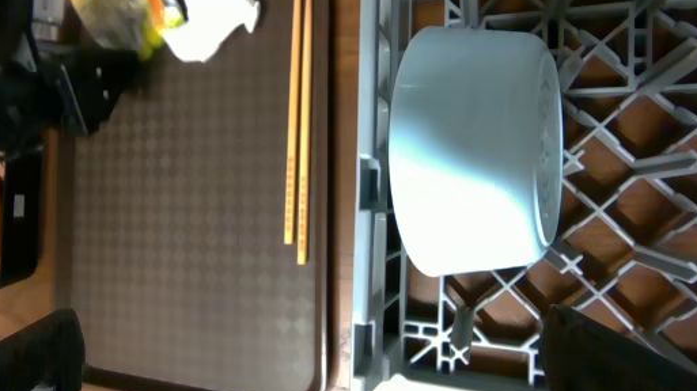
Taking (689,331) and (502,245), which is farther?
(689,331)

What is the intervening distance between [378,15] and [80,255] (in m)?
0.38

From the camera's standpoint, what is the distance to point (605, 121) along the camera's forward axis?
292 mm

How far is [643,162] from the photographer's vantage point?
284 mm

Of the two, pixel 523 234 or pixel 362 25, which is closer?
pixel 523 234

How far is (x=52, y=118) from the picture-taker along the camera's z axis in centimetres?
33.6

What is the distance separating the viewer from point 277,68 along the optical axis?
37.6cm

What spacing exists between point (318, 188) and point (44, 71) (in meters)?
0.23

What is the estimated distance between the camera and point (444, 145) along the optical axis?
162 millimetres

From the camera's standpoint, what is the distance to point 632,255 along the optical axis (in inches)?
11.59

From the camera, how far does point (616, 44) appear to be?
0.975ft

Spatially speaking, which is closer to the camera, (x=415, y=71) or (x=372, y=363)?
(x=415, y=71)

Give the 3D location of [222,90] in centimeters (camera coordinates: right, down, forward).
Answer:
(-11.5, -9.6, 39.1)

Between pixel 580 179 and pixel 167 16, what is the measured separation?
1.205 ft

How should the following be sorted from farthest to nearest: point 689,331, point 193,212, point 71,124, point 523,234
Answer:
1. point 193,212
2. point 71,124
3. point 689,331
4. point 523,234

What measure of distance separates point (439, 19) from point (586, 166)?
148 millimetres

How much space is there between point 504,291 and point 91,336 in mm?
395

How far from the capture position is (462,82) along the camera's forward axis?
0.17 meters

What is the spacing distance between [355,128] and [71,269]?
0.33 metres

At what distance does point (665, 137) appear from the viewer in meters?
0.29

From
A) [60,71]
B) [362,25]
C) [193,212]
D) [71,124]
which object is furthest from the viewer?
[193,212]

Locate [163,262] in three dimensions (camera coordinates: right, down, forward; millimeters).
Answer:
(-176, 64, 408)

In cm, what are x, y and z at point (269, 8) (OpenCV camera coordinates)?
(-6.9, -16.4, 37.8)
